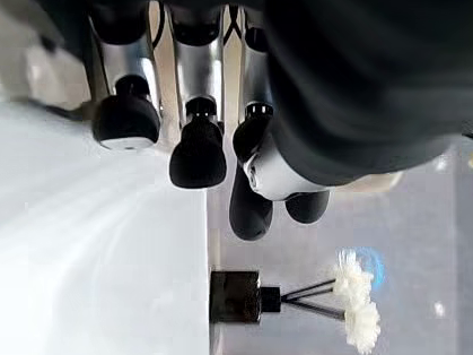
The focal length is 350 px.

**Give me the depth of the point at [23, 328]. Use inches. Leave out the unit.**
9.9

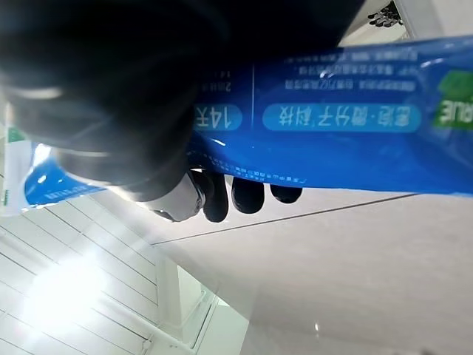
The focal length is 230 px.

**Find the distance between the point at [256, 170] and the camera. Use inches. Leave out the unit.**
3.9

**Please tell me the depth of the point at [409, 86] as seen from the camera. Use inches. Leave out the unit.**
2.9

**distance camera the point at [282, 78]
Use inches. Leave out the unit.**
3.1

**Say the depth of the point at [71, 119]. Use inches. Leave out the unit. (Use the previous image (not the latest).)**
7.9

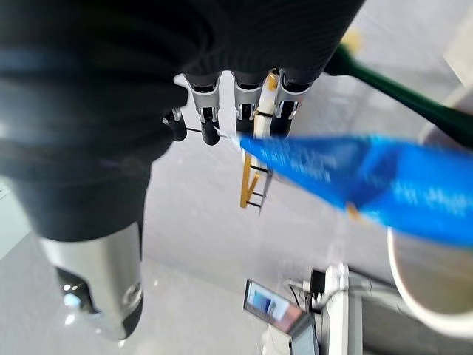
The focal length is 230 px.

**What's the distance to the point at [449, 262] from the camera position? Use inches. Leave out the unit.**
7.5

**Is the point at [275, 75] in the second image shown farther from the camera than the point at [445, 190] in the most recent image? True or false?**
False

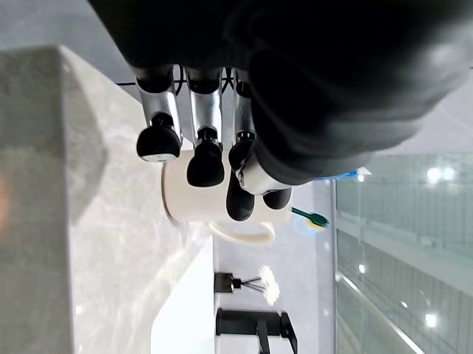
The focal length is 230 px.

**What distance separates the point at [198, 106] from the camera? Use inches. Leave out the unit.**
5.9

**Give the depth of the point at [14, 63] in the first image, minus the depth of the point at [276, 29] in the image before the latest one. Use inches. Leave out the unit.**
2.9

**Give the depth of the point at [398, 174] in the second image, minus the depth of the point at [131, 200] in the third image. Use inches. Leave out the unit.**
-1.0

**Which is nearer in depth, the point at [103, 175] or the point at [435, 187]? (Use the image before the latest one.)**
point at [103, 175]

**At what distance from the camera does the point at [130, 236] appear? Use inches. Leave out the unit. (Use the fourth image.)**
6.7

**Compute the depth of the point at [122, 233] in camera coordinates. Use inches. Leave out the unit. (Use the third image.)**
4.5

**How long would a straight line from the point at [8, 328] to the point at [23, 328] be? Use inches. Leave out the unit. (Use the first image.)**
0.6

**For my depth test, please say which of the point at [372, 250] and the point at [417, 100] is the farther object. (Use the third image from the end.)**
point at [372, 250]

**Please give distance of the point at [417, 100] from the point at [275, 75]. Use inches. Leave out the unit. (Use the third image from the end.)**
1.8

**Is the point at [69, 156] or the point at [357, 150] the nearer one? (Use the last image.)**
point at [357, 150]

